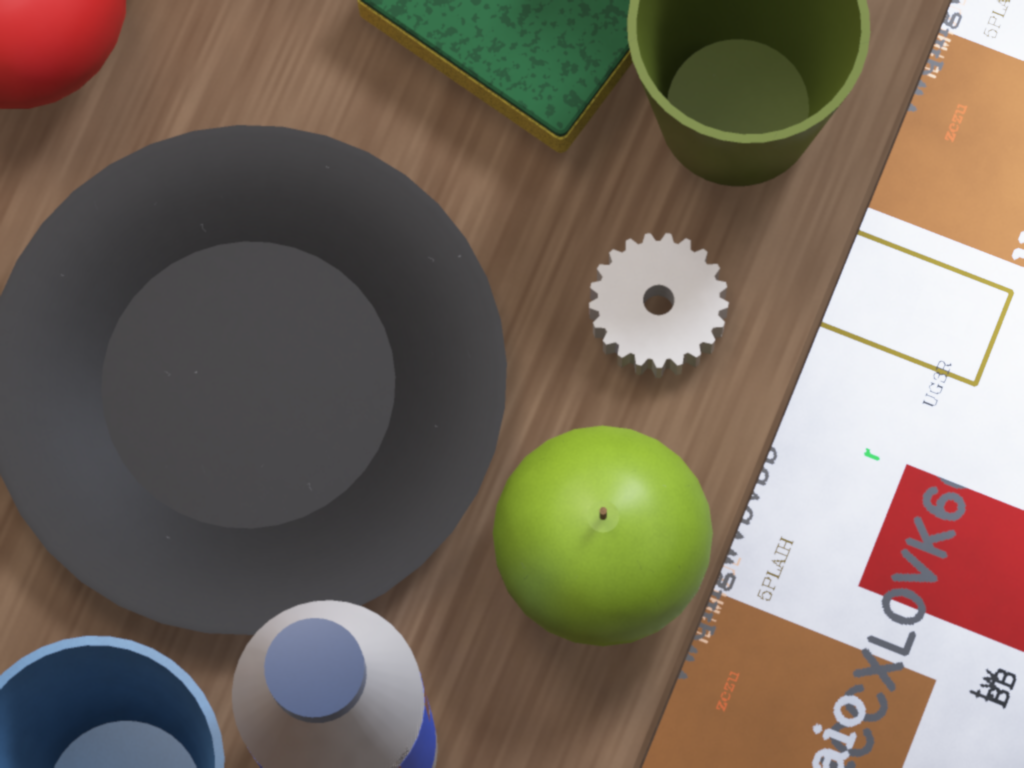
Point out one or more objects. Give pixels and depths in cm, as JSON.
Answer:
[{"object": "gear", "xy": [666, 280], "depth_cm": 132.6}, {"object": "bottle", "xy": [332, 692], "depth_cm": 112.5}]

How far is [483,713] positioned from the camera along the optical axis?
130.9cm

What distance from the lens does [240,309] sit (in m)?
1.338

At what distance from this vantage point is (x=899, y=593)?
6.815 ft

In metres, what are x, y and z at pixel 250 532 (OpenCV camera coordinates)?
(-0.092, 0.052, 1.320)

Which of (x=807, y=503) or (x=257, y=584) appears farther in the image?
(x=807, y=503)

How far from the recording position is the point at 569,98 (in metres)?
1.330

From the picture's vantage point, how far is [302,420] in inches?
52.32

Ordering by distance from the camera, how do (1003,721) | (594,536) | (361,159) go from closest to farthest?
1. (594,536)
2. (361,159)
3. (1003,721)

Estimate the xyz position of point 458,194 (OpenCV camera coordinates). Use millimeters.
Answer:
(-19, -68, 1351)

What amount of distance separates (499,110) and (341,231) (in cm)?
7.3

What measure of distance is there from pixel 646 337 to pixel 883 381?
0.799 m

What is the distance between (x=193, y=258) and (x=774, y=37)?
0.729ft

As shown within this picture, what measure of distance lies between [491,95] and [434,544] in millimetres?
163

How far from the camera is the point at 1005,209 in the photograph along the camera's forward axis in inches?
83.66

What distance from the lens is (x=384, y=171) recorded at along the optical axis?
1336 mm

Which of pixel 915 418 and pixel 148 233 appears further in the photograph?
pixel 915 418

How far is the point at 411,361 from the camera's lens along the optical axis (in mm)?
1330
